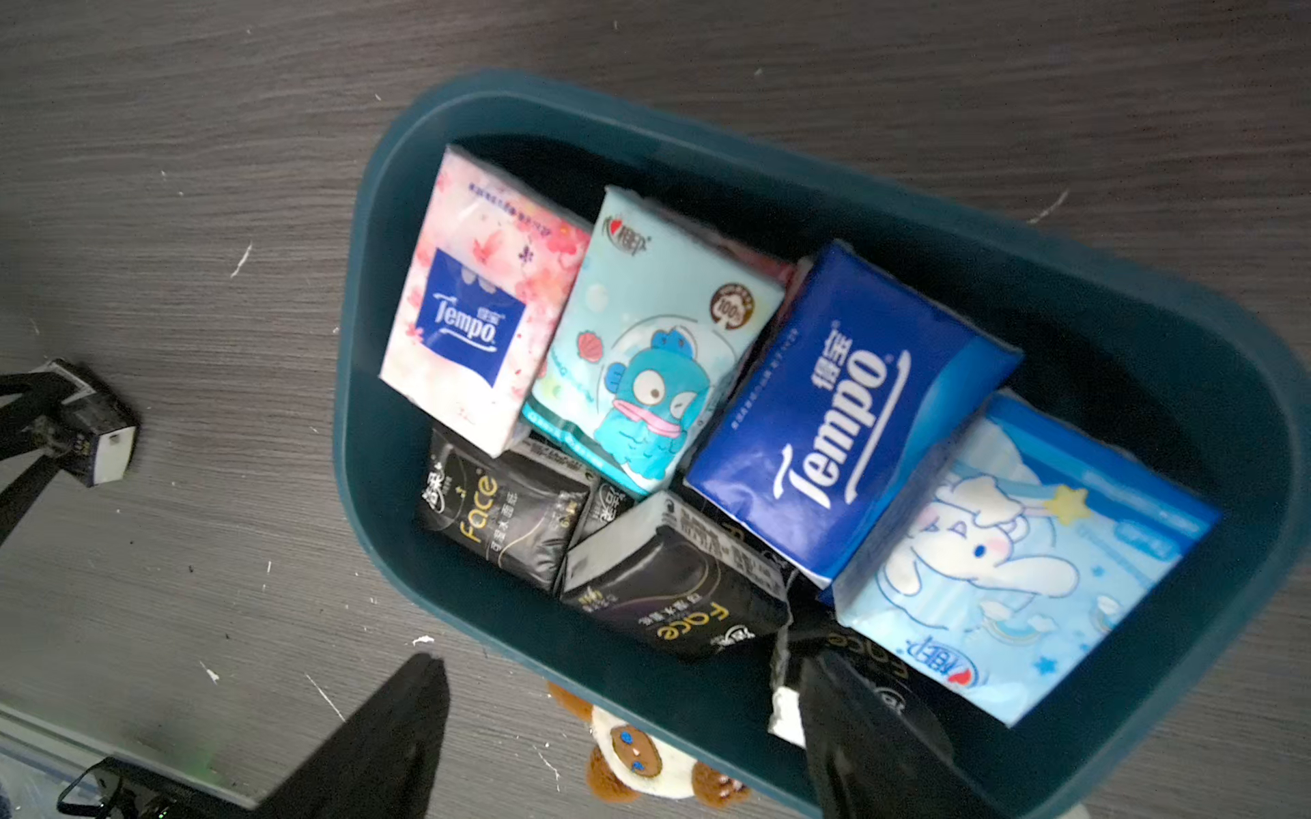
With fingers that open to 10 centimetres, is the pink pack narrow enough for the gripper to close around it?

yes

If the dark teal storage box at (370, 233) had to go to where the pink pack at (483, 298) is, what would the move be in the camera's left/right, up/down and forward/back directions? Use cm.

right 3.3 centimetres / down 1.8 centimetres / back 0.1 centimetres

